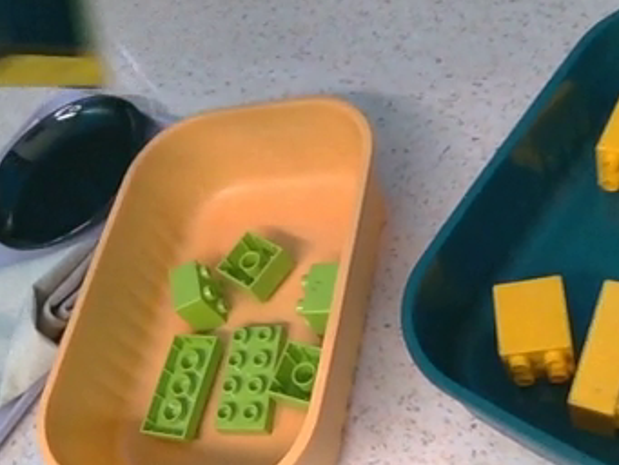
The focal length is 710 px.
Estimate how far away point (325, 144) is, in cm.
43.6
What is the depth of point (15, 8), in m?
0.207
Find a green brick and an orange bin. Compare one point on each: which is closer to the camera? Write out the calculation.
Green brick: pixel (195, 353), depth ≈ 42.3 cm
Orange bin: pixel (280, 171), depth ≈ 46.8 cm
Compare the depths: 42.3 < 46.8
Closer to the camera: green brick
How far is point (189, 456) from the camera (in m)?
0.404
